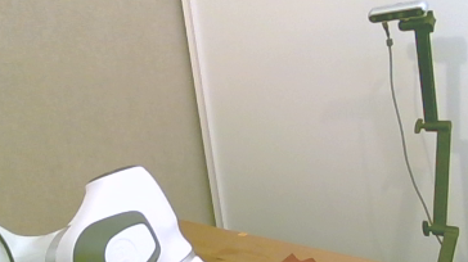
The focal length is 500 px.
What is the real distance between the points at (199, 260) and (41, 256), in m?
0.181
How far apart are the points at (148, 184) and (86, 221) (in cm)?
9.3
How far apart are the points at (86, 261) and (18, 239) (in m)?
0.130
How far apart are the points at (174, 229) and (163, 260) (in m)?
0.039
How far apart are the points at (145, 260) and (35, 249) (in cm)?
12.4
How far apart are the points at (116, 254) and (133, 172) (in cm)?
11.2
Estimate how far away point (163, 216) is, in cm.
59.1
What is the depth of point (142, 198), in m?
0.578
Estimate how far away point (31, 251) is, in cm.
55.1
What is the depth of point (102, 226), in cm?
51.4
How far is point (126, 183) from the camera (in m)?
0.573
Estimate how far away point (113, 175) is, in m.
0.573
